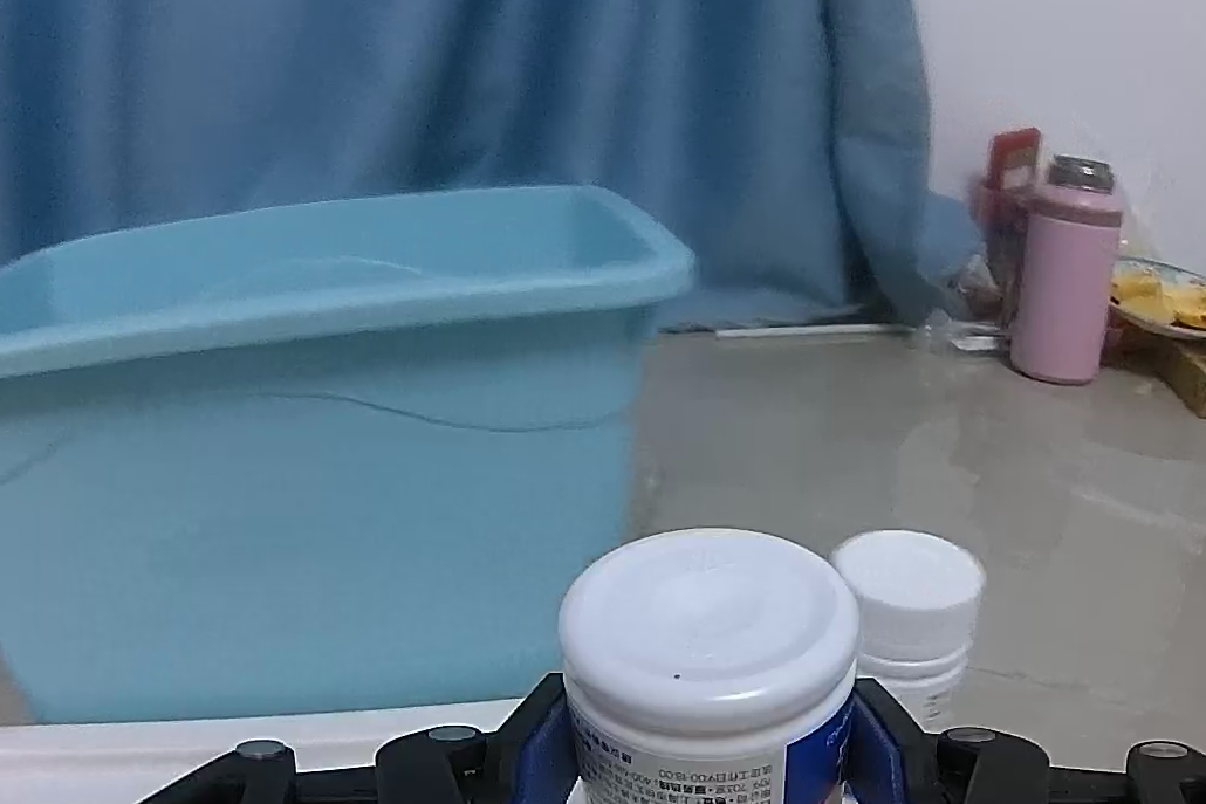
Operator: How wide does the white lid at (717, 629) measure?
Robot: 1.7in
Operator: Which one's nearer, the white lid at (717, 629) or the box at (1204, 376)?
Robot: the white lid
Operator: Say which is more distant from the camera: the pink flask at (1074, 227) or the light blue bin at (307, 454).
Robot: the pink flask
